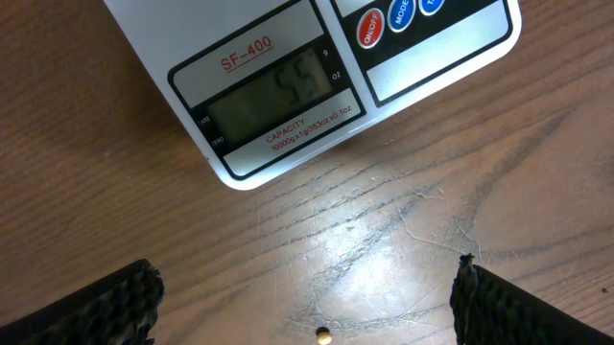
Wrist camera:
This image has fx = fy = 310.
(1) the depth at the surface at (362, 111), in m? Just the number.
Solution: 0.141
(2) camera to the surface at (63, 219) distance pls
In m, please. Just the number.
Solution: 0.164
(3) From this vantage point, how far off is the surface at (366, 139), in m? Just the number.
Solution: 0.160
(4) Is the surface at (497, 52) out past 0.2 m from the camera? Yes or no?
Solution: No.
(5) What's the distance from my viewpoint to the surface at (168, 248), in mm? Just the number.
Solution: 170
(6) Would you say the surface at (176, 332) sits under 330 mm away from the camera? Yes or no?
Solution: Yes.
